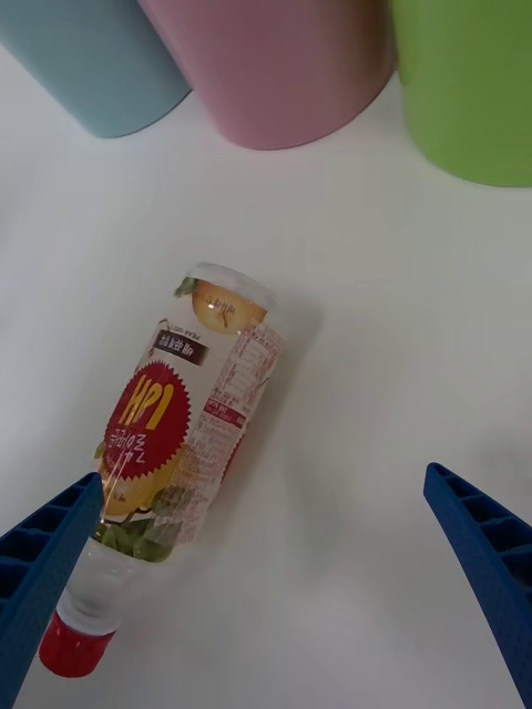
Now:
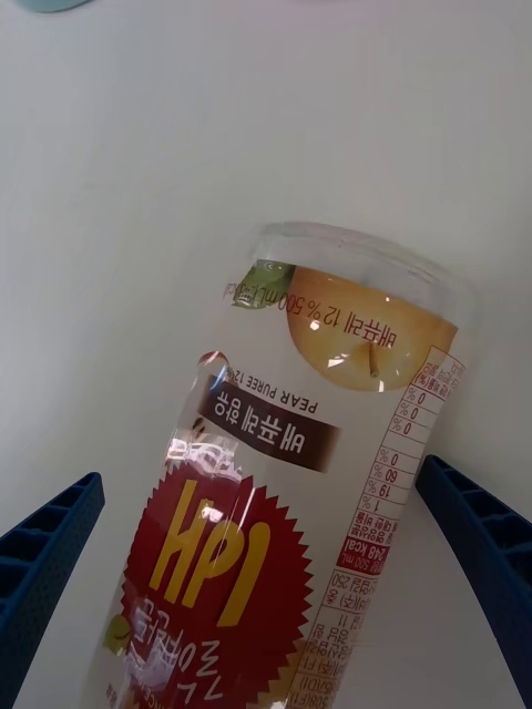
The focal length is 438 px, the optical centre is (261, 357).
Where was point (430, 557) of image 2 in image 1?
[275, 450]
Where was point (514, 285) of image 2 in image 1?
[331, 307]
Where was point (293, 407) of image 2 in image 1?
[189, 336]
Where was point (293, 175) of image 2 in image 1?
[230, 247]
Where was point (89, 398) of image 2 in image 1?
[98, 369]
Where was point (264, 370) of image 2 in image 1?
[180, 322]
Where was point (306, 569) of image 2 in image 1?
[188, 409]
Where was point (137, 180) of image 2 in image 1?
[144, 244]
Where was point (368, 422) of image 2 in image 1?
[221, 346]
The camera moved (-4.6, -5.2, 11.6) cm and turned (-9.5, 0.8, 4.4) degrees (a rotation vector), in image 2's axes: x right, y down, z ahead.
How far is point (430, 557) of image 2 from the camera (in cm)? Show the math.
Match in image 1: (275, 450)
Lens distortion: small
Without the rotation = (275, 450) rotated by (9.5, -0.8, -4.4) degrees = (273, 375)
Disparity in y = 375 − 557 = -182 px
Pixels from centre = 375 − 357 = 18 px
Depth = (focal length × move down − pixels from centre × move ahead) ÷ disparity = (438 × (-5.2) − 18 × 11.6) ÷ (-182) = (-2277.6 − 208.8) ÷ (-182) = -2486.4 ÷ (-182) = 13.7 cm
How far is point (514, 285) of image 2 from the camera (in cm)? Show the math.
Match in image 1: (331, 307)
Lens distortion: small
Without the rotation = (331, 307) rotated by (9.5, -0.8, -4.4) degrees = (320, 226)
Disparity in x = 320 − 514 = -194 px
Pixels from centre = 320 − 261 = 59 px
Depth = (focal length × move right − pixels from centre × move ahead) ÷ disparity = (438 × (-4.6) − 59 × 11.6) ÷ (-194) = (-2014.8 − 684.4) ÷ (-194) = -2699.2 ÷ (-194) = 13.9 cm
